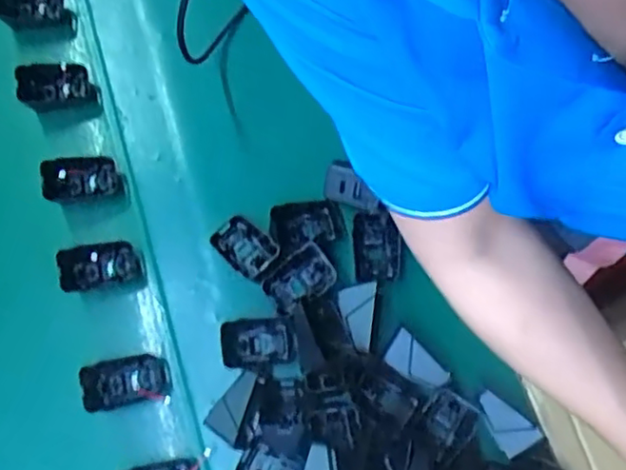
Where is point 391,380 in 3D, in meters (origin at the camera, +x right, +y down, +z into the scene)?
(0.073, 0.134, 0.598)

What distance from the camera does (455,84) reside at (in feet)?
0.837

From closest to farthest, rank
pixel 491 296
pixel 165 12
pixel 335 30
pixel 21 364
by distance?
pixel 335 30, pixel 491 296, pixel 165 12, pixel 21 364

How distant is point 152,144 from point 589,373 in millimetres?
474

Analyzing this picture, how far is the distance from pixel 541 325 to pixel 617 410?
2.56 inches

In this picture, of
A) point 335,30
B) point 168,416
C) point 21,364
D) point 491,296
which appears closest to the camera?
point 335,30

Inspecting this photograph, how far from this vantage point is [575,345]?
14.48 inches

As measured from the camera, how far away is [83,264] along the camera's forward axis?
610 millimetres

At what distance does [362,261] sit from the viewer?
2.033 ft

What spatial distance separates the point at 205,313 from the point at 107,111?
0.240m

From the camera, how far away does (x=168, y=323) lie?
2.007 feet

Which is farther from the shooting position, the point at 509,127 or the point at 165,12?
the point at 165,12

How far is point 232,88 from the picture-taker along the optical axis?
68.4 centimetres

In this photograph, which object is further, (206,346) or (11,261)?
(11,261)

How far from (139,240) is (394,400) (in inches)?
11.31

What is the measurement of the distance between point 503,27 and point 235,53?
20.38 inches

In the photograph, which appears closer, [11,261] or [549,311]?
[549,311]

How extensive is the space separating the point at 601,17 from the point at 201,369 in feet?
1.542

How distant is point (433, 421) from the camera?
58.5 centimetres

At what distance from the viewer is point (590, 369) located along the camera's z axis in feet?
1.201

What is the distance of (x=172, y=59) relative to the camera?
0.700m

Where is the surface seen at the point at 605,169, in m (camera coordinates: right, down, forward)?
(0.127, -0.028, 0.280)

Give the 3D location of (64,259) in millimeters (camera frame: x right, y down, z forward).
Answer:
(-228, 22, 592)
